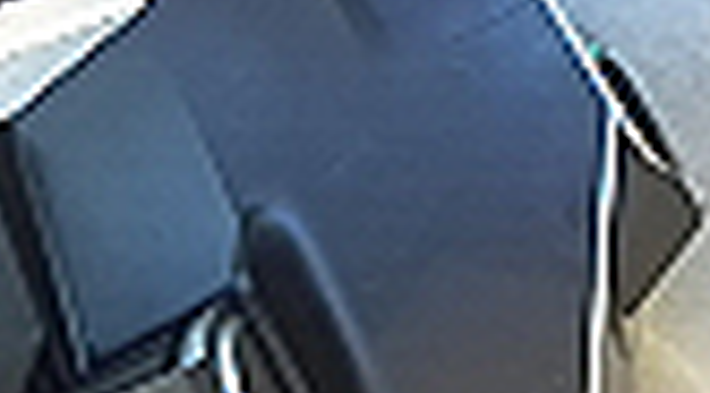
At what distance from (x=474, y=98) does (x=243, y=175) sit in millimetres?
157

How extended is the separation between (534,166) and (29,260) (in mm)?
390

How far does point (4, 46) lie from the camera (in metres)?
0.888

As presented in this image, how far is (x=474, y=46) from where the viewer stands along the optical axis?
441 mm

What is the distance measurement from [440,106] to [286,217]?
0.117m

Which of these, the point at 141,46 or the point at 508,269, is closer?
the point at 508,269

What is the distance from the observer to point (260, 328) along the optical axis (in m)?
0.439

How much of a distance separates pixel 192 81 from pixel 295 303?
17.6 centimetres

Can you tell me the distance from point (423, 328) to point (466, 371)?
33mm

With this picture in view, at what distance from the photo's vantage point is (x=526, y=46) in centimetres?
42.8

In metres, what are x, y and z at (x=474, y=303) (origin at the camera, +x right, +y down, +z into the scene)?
(0.065, 0.059, 0.430)

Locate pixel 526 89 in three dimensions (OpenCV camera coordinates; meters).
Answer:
(0.091, -0.057, 0.427)

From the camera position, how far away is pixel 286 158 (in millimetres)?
487

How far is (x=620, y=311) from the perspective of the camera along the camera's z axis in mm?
429

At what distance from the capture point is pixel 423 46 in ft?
1.488

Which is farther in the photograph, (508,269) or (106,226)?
(106,226)

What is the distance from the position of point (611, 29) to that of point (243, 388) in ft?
1.508

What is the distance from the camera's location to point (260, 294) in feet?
1.489

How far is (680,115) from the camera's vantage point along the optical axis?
0.663 metres

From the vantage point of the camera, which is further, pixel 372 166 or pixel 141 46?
pixel 141 46

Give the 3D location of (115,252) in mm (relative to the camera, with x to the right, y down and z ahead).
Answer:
(-180, 42, 569)
